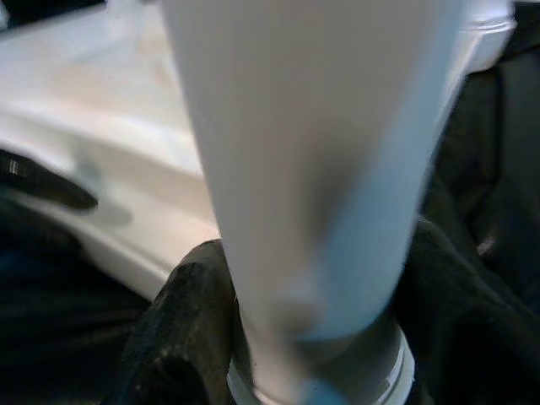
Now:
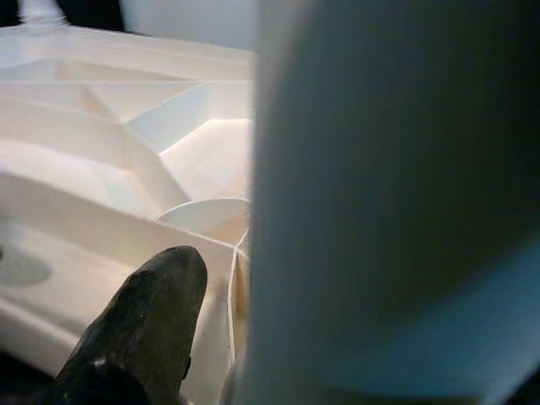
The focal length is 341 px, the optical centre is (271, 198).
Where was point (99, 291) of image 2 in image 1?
[163, 233]
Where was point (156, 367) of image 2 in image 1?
on the gripper
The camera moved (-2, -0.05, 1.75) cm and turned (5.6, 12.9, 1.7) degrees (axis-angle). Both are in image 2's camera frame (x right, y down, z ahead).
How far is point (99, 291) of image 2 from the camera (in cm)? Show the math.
In image 1: (163, 233)
Lens distortion: small
Without the rotation = (163, 233) rotated by (-5.6, -12.9, -1.7) degrees = (69, 278)
Disparity in x = 69 - 99 = -30 px
Pixels from centre = 69 - 271 = -202 px
Depth = (focal length · move right - pixels from centre · move ahead) / disparity = (341 · (-2) - (-202) · 1.75) / (-30) = (-682 - (-353.5)) / (-30) = -328.5 / (-30) = 10.9 cm
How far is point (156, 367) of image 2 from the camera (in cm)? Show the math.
In image 1: it moves with the camera, so can't triangulate
Estimated depth ≈ 6.7 cm
